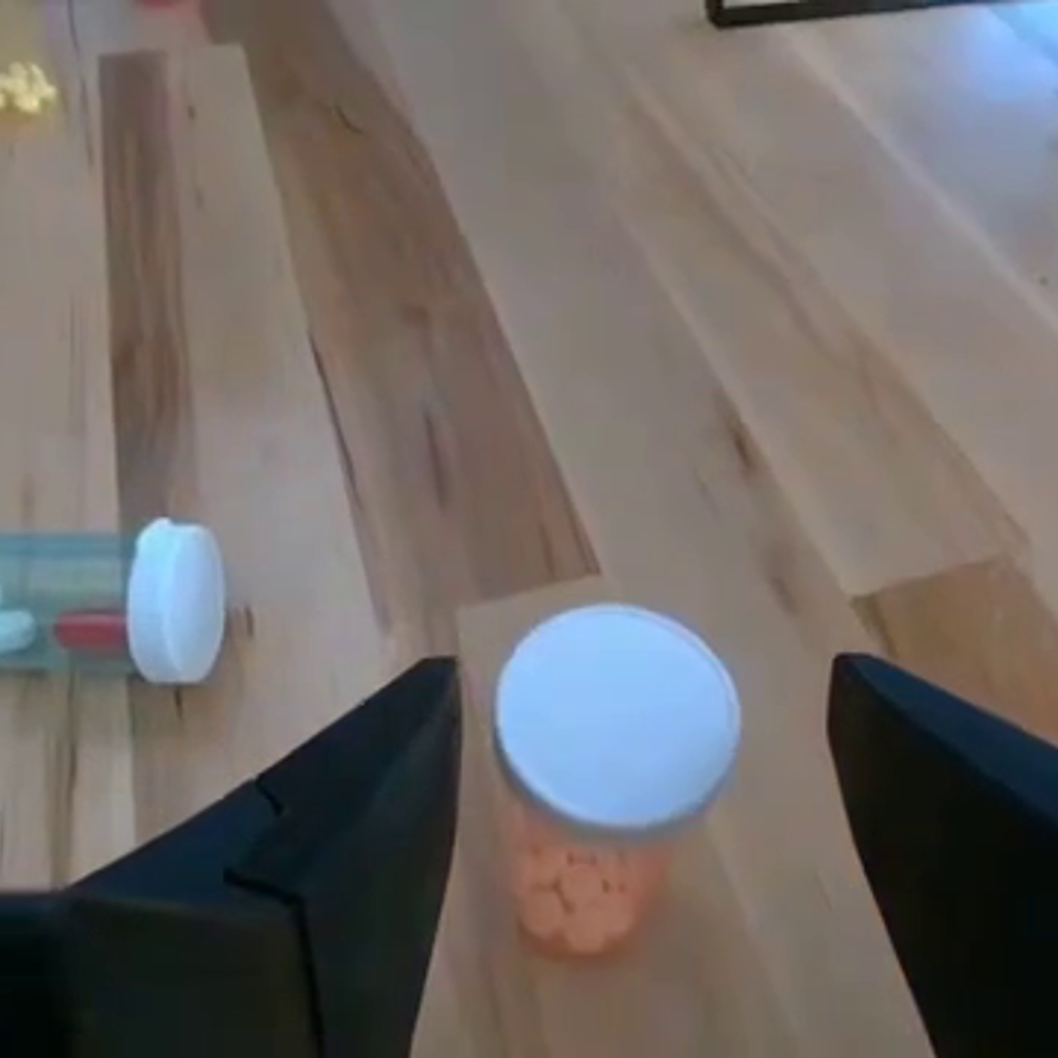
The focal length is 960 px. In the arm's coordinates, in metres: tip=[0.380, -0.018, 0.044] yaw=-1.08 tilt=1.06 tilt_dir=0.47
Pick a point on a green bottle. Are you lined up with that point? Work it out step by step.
Green bottle: pixel (4, 601)
Going straight down, the gripper lands at: (664, 691)
Error right in the image ≈ -0.109 m
Error up in the image ≈ 0.041 m
Image right, in the arm's axes = (cos(yaw), sin(yaw)) = (cos(-1.08), sin(-1.08)) = (0.471, -0.882)
Image up, in the arm's axes = (-sin(yaw), cos(yaw)) = (0.882, 0.471)
Move = error right × image right + error up × image up = -0.109 × (0.471, -0.882) + 0.041 × (0.882, 0.471) = (-0.015, 0.115) m
Target = tip + move = (0.380, -0.018) + (-0.015, 0.115) = (0.365, 0.097) m
Distance to move = √((-0.015)² + 0.115²) = 0.116 m
Lined up (within 0.02 m)? 0.116 ≥ 0.02, so no
